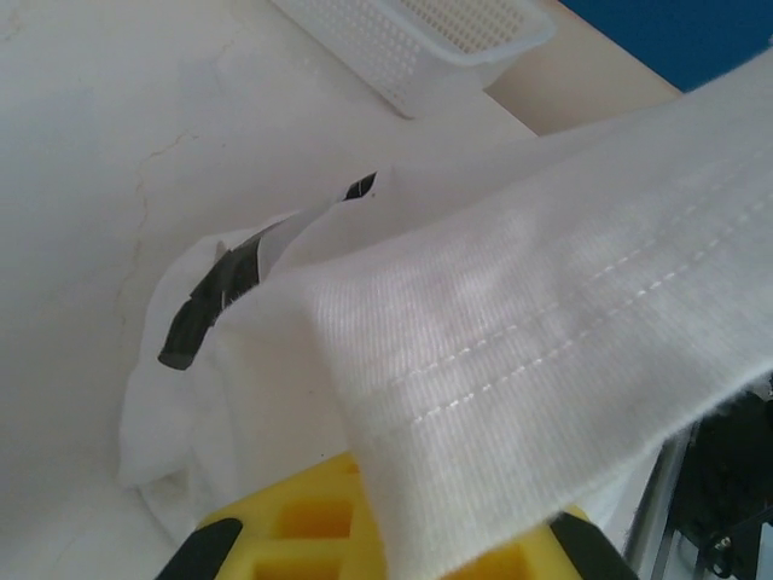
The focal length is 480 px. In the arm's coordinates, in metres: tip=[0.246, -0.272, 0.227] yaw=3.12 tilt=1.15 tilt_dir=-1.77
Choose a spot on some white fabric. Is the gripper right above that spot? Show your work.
White fabric: pixel (583, 274)
Going straight down, the gripper lands at: (395, 466)
Offset right in the picture ~ 0.009 m
Offset up in the picture ~ 0.010 m
Picture right, in the arm's axes = (cos(yaw), sin(yaw)) = (cos(3.12), sin(3.12)) = (-1.000, 0.022)
Picture up, in the arm's axes = (-sin(yaw), cos(yaw)) = (-0.022, -1.000)
Move = offset right * picture right + offset up * picture up = 0.009 * (-1.000, 0.022) + 0.010 * (-0.022, -1.000) = (-0.009, -0.010) m
Goal = tip + move = (0.246, -0.272) + (-0.009, -0.010) = (0.237, -0.282) m
Length of the move = sqrt((-0.009)**2 + (-0.010)**2) = 0.013 m
Lined up (within 0.02 m)? 0.013 < 0.02, so yes
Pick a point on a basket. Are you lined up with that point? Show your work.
Basket: pixel (428, 53)
Going straight down, the gripper lands at: (395, 466)
Offset right in the picture ~ 0.079 m
Offset up in the picture ~ 0.427 m
Picture right, in the arm's axes = (cos(yaw), sin(yaw)) = (cos(3.12), sin(3.12)) = (-1.000, 0.022)
Picture up, in the arm's axes = (-sin(yaw), cos(yaw)) = (-0.022, -1.000)
Move = offset right * picture right + offset up * picture up = 0.079 * (-1.000, 0.022) + 0.427 * (-0.022, -1.000) = (-0.088, -0.425) m
Goal = tip + move = (0.246, -0.272) + (-0.088, -0.425) = (0.158, -0.697) m
Length of the move = sqrt((-0.088)**2 + (-0.425)**2) = 0.434 m
Lined up (within 0.02 m)? 0.434 >= 0.02, so no
